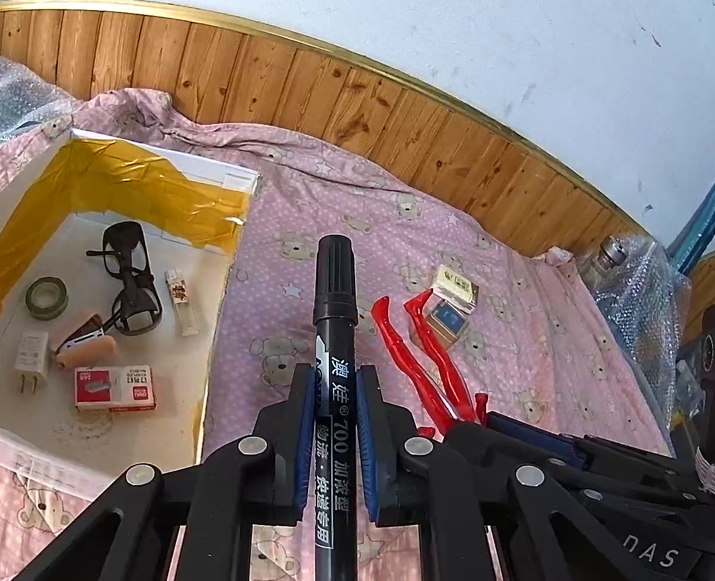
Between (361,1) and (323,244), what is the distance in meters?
0.512

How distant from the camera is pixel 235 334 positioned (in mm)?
354

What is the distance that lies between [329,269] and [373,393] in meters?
0.051

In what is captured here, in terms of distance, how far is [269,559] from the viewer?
8.69 inches

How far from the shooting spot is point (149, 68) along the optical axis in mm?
463

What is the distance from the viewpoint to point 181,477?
2.76 inches

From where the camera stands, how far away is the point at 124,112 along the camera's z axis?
1.473 ft

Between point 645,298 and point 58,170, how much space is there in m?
1.204

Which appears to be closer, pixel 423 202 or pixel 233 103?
pixel 233 103

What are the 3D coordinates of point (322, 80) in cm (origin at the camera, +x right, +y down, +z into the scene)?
(-5.2, -33.9, 52.0)

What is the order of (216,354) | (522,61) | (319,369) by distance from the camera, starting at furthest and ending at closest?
1. (522,61)
2. (216,354)
3. (319,369)

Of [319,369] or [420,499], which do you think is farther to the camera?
[319,369]

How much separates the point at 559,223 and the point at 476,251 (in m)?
0.247

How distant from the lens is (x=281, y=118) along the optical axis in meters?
0.562

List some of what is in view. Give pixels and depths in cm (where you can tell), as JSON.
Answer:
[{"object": "box", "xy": [221, 180], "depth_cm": 34.4}, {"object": "container", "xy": [54, 478]}, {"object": "marker", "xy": [335, 353], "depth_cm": 11.9}]

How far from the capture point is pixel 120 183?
325 mm

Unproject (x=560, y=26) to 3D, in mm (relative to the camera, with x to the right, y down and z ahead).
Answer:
(366, -453, 441)

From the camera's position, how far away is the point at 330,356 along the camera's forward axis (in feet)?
0.390
